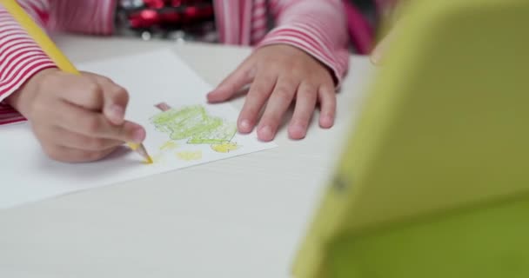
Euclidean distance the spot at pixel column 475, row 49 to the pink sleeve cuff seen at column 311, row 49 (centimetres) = 35.1
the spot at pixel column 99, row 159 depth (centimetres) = 58.4
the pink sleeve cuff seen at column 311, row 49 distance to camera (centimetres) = 70.5
